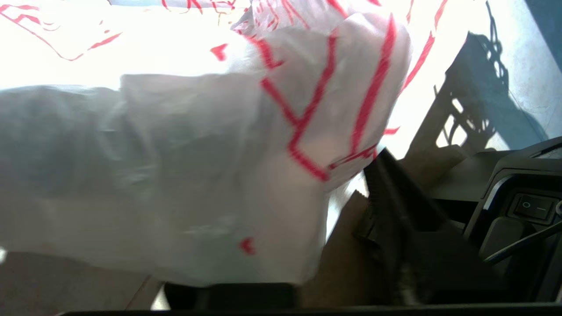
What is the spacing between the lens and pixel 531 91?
60.0 cm

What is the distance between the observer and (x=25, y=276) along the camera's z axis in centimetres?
27.4

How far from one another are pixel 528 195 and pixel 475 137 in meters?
0.315

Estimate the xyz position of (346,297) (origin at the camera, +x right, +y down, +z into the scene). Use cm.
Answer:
(10.2, 21.0, 44.2)

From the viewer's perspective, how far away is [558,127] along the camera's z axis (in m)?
0.653

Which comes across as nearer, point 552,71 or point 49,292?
point 49,292

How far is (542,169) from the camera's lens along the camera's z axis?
0.259m

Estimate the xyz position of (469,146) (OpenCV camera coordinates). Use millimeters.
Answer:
(358, -31, 535)

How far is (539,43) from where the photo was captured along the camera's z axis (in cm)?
59.9

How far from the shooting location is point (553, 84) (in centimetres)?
63.1

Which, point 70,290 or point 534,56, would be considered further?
point 534,56

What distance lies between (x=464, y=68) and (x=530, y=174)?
327mm

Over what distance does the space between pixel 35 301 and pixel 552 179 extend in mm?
498

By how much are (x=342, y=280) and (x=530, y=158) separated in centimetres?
28.8

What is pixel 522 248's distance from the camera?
21.2 cm

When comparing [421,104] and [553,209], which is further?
[421,104]

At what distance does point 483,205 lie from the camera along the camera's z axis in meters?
0.284

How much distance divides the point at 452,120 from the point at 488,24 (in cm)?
20.5

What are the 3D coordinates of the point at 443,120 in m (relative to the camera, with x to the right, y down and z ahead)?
(0.291, -0.075, 0.505)

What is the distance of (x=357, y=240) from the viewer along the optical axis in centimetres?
43.9

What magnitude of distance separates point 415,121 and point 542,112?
38.3 cm
